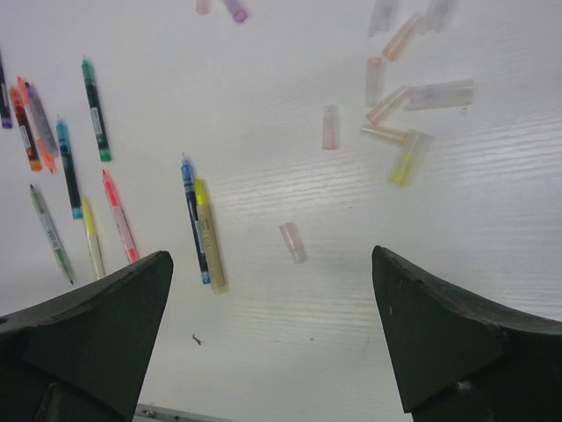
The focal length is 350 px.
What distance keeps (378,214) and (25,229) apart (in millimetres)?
426

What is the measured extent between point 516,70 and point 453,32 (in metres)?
0.049

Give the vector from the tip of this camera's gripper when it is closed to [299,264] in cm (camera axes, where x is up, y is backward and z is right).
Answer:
(-2.2, -13.3, 1.9)

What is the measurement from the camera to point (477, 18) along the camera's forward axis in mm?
228

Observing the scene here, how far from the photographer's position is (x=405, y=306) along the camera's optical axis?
0.111 meters

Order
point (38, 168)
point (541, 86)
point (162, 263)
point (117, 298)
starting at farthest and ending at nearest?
point (38, 168)
point (541, 86)
point (162, 263)
point (117, 298)

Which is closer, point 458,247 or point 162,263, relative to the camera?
point 162,263

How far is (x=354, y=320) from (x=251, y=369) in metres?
0.105

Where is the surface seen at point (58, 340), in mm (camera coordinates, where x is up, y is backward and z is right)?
(-28, -75, -49)

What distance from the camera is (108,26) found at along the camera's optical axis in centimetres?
36.5

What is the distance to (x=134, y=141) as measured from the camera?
1.155ft

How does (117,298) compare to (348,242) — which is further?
(348,242)

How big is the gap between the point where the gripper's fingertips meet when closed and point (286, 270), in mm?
141

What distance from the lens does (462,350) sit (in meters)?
0.076

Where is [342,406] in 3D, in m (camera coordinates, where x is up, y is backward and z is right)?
(-0.152, -0.270, 0.047)

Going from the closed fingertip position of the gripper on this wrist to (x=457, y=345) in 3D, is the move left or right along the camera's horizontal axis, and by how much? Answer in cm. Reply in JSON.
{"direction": "right", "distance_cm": 4.5}

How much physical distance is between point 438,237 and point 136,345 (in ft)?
0.666

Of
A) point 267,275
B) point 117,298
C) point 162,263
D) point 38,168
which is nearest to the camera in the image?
point 117,298

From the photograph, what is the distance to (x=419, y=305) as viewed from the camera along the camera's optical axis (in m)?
0.100

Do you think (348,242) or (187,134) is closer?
(348,242)

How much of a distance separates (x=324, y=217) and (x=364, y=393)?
5.42 inches

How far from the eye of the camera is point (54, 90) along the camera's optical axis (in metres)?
0.402

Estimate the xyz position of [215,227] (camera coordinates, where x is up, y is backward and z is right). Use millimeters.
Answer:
(-12, -314, -60)

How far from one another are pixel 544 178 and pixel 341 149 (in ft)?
0.436

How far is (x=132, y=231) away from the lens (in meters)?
0.355

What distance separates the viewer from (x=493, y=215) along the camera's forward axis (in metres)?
0.226

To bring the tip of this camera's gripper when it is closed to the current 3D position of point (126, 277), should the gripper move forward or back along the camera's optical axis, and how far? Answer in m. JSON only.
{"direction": "back", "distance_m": 0.038}
